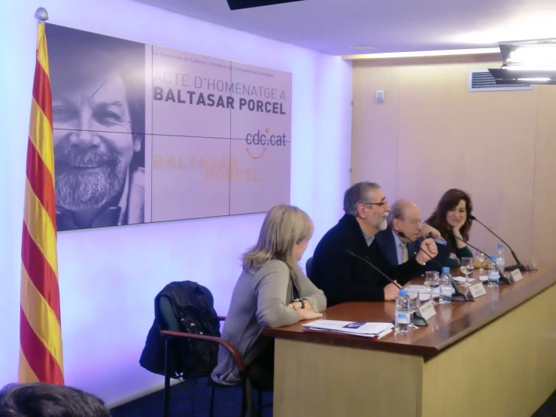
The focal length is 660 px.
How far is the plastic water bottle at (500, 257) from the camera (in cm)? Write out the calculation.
Edge pixels: (501, 243), (501, 270)
Actual size parallel to the image plane ≈ 17.6 cm
Apparent size = 270 - 243 = 27 px
Distance from the camera = focal length * actual size / apparent size = 660 * 17.6 / 27 = 430.2 cm
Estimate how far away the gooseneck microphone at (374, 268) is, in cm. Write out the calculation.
Edge pixels: (346, 249), (401, 287)
Actual size parallel to the image plane ≈ 31.7 cm
Apparent size = sqrt((401 - 346)^2 + (287 - 249)^2) = 67 px
Distance from the camera = focal length * actual size / apparent size = 660 * 31.7 / 67 = 312.3 cm
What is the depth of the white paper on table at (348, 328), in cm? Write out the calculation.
Edge pixels: (303, 325), (391, 330)
Actual size parallel to the image plane ≈ 35.6 cm
Apparent size = sqrt((391 - 303)^2 + (330 - 325)^2) = 88 px
Distance from the camera = focal length * actual size / apparent size = 660 * 35.6 / 88 = 267.0 cm
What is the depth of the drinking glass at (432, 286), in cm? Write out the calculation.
Edge pixels: (433, 271), (433, 300)
Actual size parallel to the image plane ≈ 15.4 cm
Apparent size = 300 - 271 = 29 px
Distance from the camera = focal length * actual size / apparent size = 660 * 15.4 / 29 = 350.5 cm
